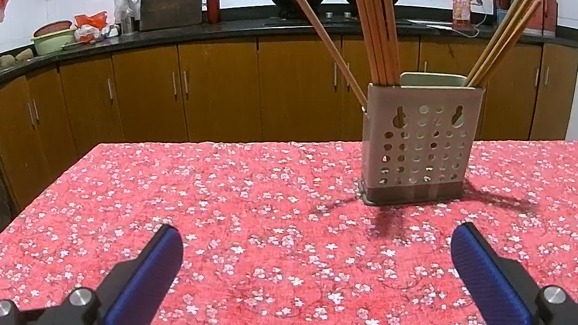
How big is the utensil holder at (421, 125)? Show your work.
Physical span ≈ 15.7 cm
Edges: (418, 202), (425, 73)
Span in the image = √((425 − 418)² + (202 − 73)²) = 129 px
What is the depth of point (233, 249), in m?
0.30
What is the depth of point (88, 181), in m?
0.40
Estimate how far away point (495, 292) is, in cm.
7.4
